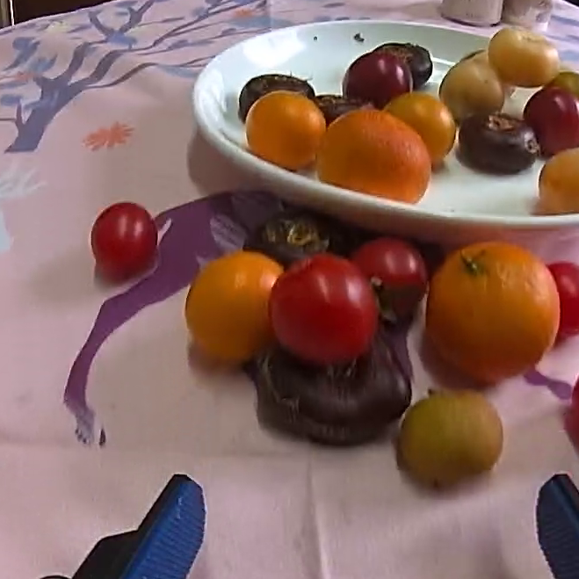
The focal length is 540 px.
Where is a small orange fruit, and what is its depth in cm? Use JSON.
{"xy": [491, 300], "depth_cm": 16.1}
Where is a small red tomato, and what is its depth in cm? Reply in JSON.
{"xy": [125, 233], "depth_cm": 19.4}
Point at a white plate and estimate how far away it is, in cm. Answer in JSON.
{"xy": [315, 50], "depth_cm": 33.3}
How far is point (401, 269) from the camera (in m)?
0.18
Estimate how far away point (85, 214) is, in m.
0.23
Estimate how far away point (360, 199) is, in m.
0.19
